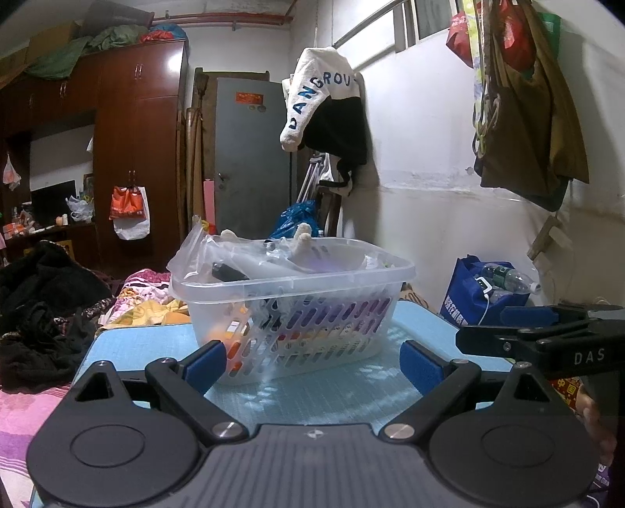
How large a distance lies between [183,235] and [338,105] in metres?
1.703

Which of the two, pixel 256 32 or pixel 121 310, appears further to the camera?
pixel 256 32

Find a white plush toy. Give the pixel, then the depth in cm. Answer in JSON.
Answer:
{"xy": [300, 238], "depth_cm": 32.0}

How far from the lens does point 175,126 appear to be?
1.951 meters

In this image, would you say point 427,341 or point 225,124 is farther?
point 225,124

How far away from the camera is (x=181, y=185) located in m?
2.248

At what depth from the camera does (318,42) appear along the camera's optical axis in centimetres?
175.4

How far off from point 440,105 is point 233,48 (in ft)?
8.498

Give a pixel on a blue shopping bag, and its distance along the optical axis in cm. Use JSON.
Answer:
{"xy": [476, 296], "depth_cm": 70.5}

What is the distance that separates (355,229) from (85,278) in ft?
4.782

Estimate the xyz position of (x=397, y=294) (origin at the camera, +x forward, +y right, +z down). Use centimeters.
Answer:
(35.0, 10.5, 1.9)

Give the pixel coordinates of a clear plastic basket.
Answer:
(296, 308)

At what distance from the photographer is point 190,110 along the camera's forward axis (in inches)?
89.53

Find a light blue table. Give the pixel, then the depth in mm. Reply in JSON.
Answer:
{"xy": [312, 395], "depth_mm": 303}

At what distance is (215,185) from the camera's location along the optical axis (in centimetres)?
249.9

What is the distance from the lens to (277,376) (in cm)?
32.8

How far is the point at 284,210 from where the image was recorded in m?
2.832

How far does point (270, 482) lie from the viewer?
0.046 metres

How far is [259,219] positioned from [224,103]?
1.203 metres

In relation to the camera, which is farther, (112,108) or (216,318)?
(112,108)

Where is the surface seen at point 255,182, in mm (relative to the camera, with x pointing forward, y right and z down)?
(2636, -547, -914)
